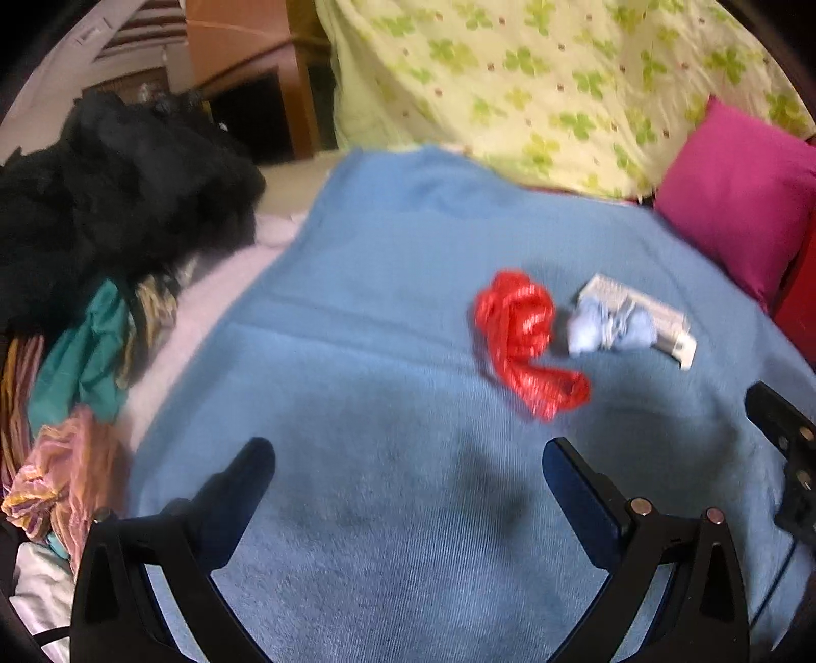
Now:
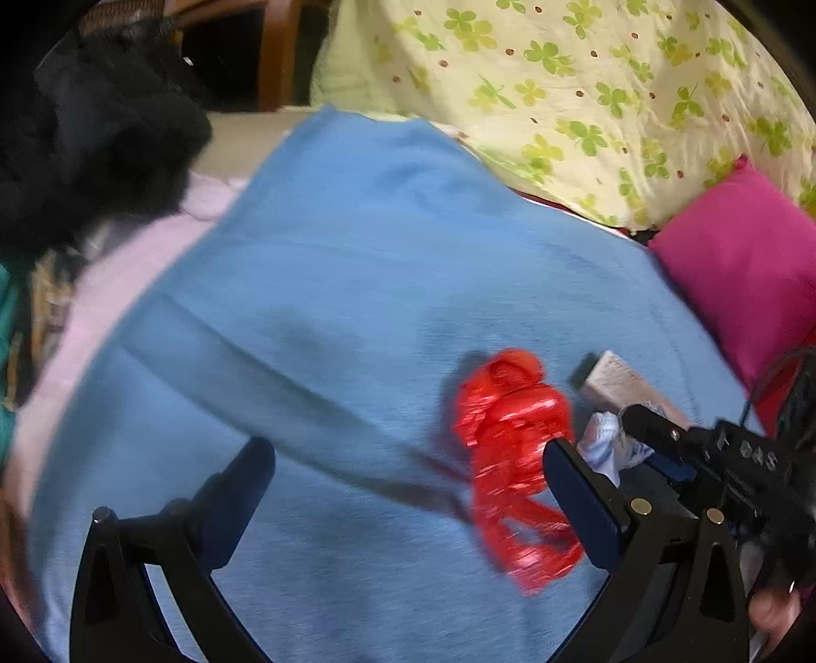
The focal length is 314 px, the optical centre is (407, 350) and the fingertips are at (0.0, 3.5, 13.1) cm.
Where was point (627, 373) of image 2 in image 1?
[617, 286]
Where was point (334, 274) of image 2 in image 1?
[384, 262]
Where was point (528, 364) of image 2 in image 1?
[515, 274]
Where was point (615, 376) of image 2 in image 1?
[605, 288]
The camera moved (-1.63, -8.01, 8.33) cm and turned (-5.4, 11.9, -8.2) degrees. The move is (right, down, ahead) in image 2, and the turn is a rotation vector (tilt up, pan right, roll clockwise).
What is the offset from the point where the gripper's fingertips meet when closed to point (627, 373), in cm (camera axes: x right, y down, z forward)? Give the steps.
In image 1: (617, 286)
Lens distortion: too large to triangulate
Depth ~ 19.7 cm
Right of the camera ~ 16.9 cm
Down from the camera ~ 1.7 cm
From the fingertips = (right, down, depth) - fingertips = (16.9, 1.7, 19.7) - (0.0, 3.5, 13.1) = (16.9, -1.8, 6.6) cm
Is that point where the fingertips would close? no
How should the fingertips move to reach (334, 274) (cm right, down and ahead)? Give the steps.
In image 1: (384, 262)
Lens distortion: small
Without the rotation = (384, 262) rotated by (5.4, -11.9, 8.2) degrees = (331, 218)
Parallax in y = 218 - 274 = -56 px
Pixels from centre = 218 - 350 = -132 px
Depth = (focal length * move down - pixels from centre * move ahead) / parallax = (314 * (-8.01) - (-132) * 8.33) / (-56) = (-2515.14 - (-1099.56)) / (-56) = -1415.58 / (-56) = 25.3 cm
Right of the camera ~ -6.1 cm
Down from the camera ~ -6.5 cm
From the fingertips = (right, down, depth) - fingertips = (-6.1, -6.5, 25.3) - (0.0, 3.5, 13.1) = (-6.1, -10.0, 12.2) cm
Is that point where the fingertips would close? no
